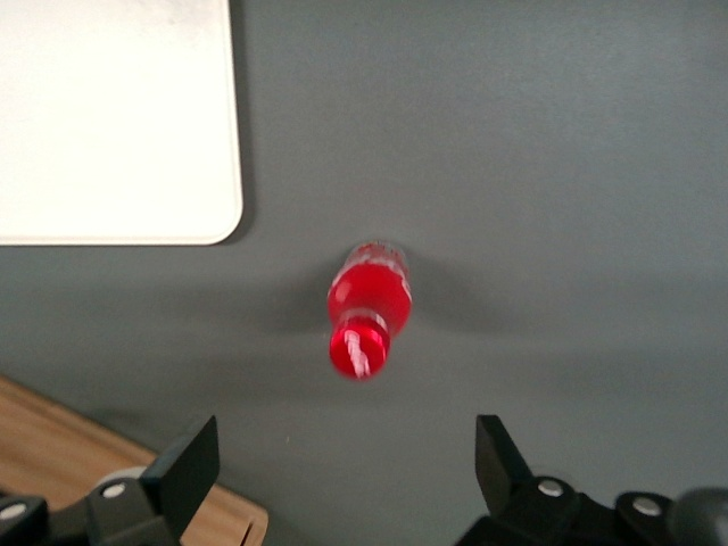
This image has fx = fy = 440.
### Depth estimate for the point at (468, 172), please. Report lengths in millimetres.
348 millimetres

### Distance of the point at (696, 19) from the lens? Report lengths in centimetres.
31.7 centimetres

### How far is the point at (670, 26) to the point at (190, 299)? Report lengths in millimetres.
432 millimetres

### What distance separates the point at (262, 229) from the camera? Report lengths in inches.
14.3 inches

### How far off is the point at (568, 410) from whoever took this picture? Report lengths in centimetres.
38.9 centimetres

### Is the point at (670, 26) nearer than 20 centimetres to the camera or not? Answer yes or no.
no

